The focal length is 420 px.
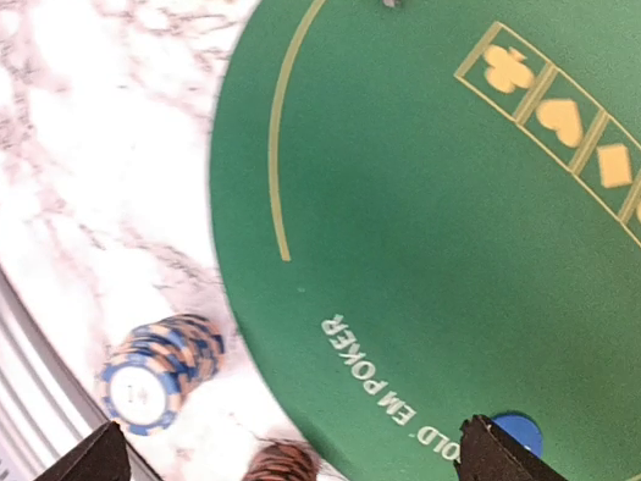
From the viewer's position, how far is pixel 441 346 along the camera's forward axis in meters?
0.214

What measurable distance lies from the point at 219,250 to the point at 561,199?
197mm

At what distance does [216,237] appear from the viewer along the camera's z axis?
22.5 cm

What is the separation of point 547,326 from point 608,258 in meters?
0.058

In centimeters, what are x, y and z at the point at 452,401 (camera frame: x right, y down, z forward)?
(7.2, 8.7, 21.0)

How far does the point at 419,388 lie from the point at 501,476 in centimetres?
14.1

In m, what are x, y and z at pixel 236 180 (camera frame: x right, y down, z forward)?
(-0.046, -0.033, 0.227)

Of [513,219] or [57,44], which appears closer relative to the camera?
[513,219]

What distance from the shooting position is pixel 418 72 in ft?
0.746

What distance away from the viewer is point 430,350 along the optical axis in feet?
0.701

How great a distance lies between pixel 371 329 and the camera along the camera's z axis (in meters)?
0.216

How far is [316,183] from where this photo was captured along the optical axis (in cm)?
22.4

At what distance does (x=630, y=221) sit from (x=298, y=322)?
212 mm

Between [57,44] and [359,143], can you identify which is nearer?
[359,143]

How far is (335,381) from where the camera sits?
0.703 feet

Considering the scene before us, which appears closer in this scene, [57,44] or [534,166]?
[534,166]

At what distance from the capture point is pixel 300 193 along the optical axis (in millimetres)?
224

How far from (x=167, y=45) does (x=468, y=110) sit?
19.0 cm

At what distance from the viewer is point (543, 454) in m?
0.204

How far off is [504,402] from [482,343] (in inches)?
1.49

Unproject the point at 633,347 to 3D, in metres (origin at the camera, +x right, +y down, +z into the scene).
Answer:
(0.195, 0.066, 0.207)
